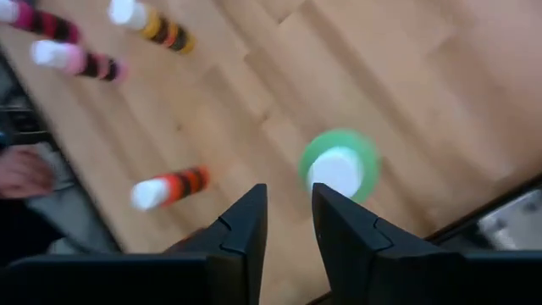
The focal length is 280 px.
**A robot must reject the incorrect claim about distance to the camera. Which does it reject: the bottle @ (x=161, y=191) is nearer or the white cap @ (x=335, y=170) is nearer?**
the bottle is nearer

**Would a robot that believes the bottle @ (x=161, y=191) is further right than the white cap @ (x=335, y=170) in this view be mistaken?**
yes

**If a person has spotted the white cap @ (x=335, y=170), is looking leftward in the picture the right advice for finding the bottle @ (x=161, y=191)?**
yes

